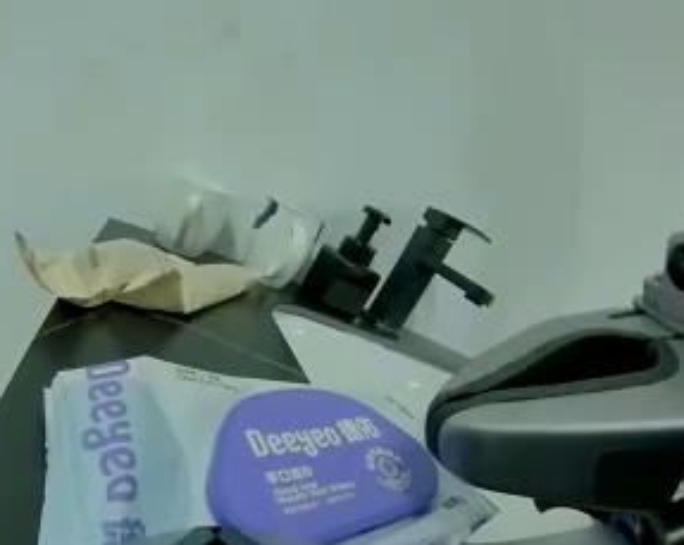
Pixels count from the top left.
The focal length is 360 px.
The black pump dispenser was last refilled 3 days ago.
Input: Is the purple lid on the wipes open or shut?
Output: Shut.
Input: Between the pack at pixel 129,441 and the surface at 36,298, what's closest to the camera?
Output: The pack at pixel 129,441
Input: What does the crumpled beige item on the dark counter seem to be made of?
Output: Paper.
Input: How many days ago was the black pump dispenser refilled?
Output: The black pump dispenser was last refilled 3 days ago.
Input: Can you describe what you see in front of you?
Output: You are looking at a dark countertop beside a white basin, with a black faucet and a black pump dispenser near a pale wall. A pack of Deeyeo wipes with a purple lid is in the foreground, with a crumpled beige item and a clear and white plastic package behind it. Part of a grey device sticks in from the right.
